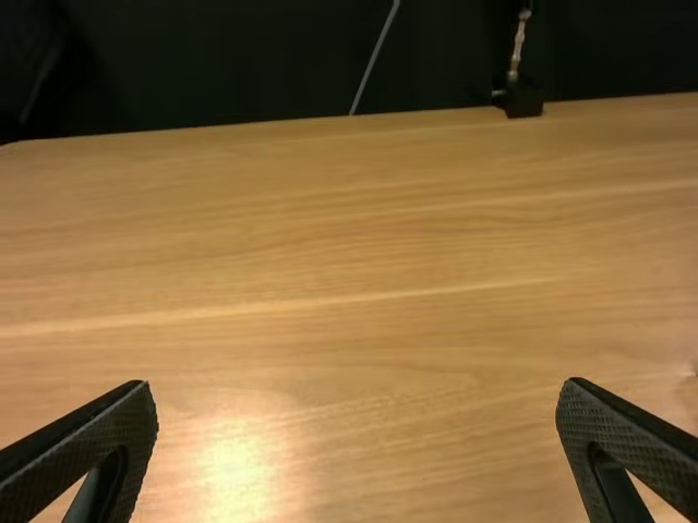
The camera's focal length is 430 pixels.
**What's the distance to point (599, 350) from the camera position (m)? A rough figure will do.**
about 0.26 m

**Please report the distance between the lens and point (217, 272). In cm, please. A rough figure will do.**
about 33 cm

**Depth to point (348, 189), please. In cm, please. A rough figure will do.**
about 43 cm

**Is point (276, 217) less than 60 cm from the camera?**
yes

